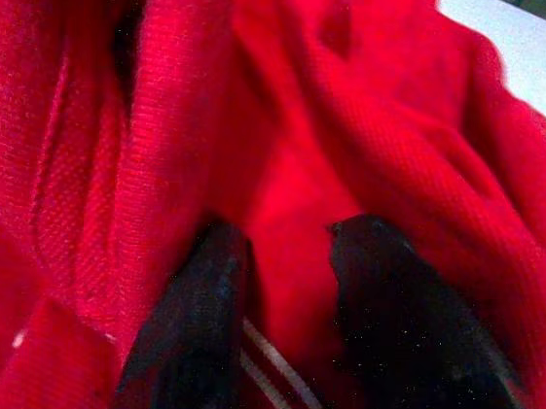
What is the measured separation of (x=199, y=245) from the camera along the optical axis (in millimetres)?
76

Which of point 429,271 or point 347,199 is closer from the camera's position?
point 429,271

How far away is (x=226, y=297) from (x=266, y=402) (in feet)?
0.084

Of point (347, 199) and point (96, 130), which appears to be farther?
point (347, 199)

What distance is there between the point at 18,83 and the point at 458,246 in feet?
0.270

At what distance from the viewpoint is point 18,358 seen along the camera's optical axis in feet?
0.251

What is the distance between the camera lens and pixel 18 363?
0.076 meters

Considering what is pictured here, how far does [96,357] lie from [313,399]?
0.044 m

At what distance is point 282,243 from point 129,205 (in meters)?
0.045

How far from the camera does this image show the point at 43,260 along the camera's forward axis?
7.2cm

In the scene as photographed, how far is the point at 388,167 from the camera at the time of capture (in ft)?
0.270

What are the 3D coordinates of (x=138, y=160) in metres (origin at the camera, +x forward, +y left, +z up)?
(0.062, 0.022, 0.007)

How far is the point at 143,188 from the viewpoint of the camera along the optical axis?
2.57 inches

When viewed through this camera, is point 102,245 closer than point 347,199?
Yes

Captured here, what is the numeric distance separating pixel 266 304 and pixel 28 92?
0.210 ft

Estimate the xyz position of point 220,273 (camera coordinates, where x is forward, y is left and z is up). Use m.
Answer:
(0.068, 0.009, -0.012)

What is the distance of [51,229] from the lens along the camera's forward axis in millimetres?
69

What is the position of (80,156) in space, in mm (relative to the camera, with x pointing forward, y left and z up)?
(66, 33, 8)

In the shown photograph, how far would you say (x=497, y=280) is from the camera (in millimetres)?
75

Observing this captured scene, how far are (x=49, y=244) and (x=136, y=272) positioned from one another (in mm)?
17

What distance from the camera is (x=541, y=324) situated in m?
0.066
